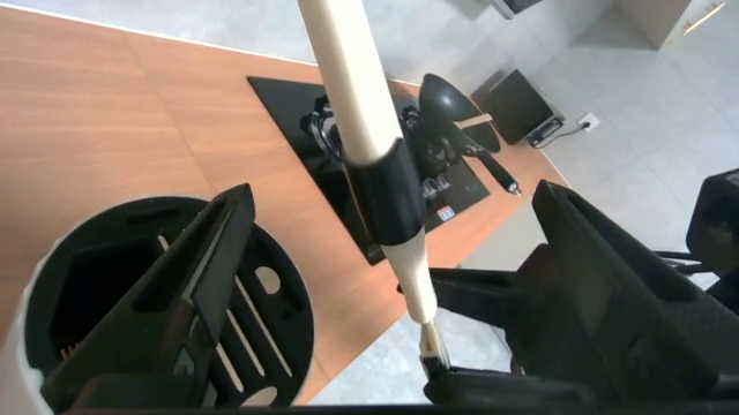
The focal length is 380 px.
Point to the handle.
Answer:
(345, 93)

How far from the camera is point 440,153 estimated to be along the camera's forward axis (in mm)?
875

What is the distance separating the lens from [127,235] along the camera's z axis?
0.165 metres

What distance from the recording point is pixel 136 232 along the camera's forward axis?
16.8cm

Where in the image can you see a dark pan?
(445, 110)

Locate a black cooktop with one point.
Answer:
[298, 113]

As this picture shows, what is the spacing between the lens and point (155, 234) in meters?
0.173

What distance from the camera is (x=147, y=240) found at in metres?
0.170

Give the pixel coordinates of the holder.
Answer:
[104,287]
